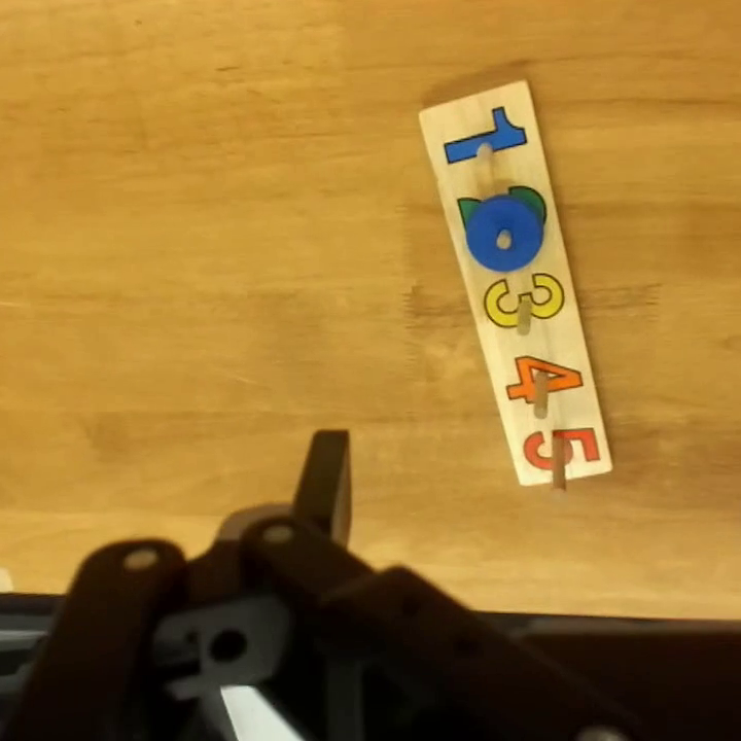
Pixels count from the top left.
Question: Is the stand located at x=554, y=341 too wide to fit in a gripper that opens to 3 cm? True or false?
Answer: True

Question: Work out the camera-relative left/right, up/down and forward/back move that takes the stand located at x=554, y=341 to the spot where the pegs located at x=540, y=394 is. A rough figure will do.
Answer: Left 1 cm; down 3 cm; forward 1 cm

